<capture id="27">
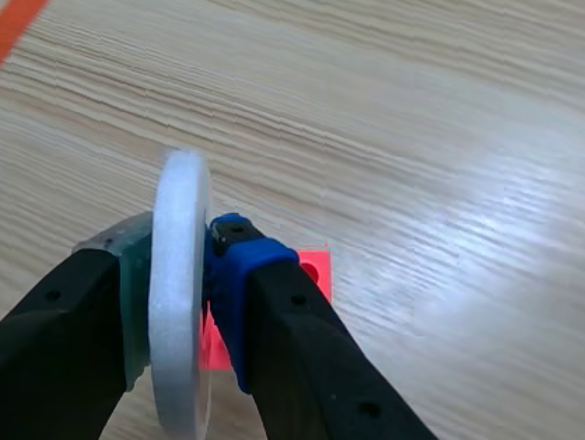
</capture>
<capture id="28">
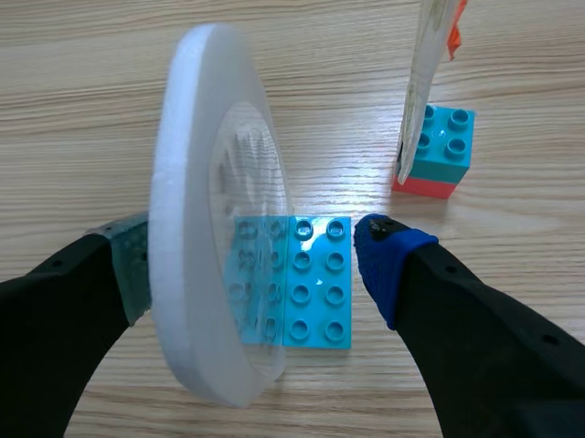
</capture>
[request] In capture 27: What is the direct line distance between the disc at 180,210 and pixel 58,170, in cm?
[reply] The distance of the disc at 180,210 from pixel 58,170 is about 16 centimetres.
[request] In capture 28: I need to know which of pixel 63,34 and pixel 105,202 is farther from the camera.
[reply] Of pixel 63,34 and pixel 105,202, the one with the larger depth is pixel 63,34.
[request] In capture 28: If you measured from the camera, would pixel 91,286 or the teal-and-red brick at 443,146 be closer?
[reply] Between pixel 91,286 and the teal-and-red brick at 443,146, the one closer to the camera is pixel 91,286.
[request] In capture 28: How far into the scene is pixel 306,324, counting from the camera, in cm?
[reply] The depth at pixel 306,324 is 16 centimetres.
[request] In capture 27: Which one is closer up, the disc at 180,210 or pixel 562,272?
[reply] In the depth comparison of the disc at 180,210 and pixel 562,272, the closer one is the disc at 180,210.
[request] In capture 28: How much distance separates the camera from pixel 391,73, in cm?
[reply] From the lens, pixel 391,73 is about 24 centimetres away.
